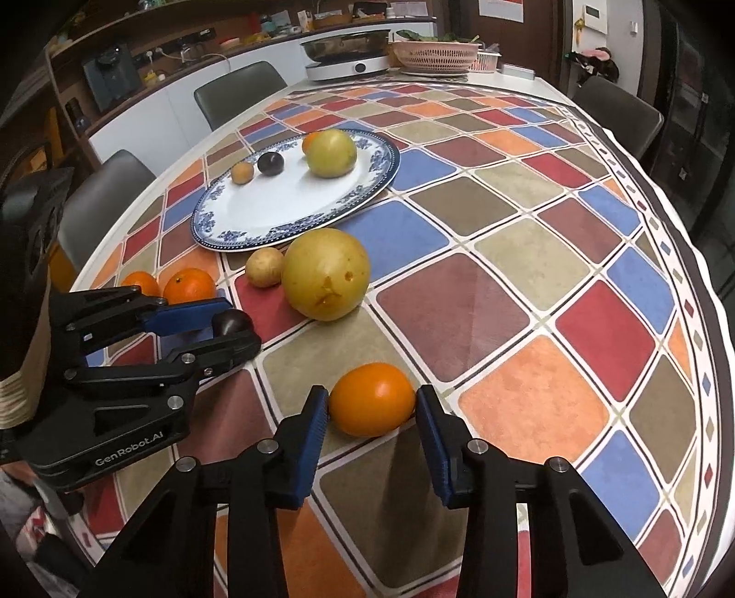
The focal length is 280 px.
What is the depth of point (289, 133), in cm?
35.2
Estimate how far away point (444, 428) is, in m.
0.085
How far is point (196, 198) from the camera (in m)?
0.288
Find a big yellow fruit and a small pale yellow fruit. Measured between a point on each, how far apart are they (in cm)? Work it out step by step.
Big yellow fruit: pixel (325, 279), depth ≈ 12.8 cm
Small pale yellow fruit: pixel (264, 268), depth ≈ 16.5 cm
Difference across the image ≈ 4.7 cm
Depth difference = 16.5 - 12.8 = 3.7 cm
Total distance = sqrt(difference across the image^2 + depth difference^2) = sqrt(4.7^2 + 3.7^2) = 6.0 cm
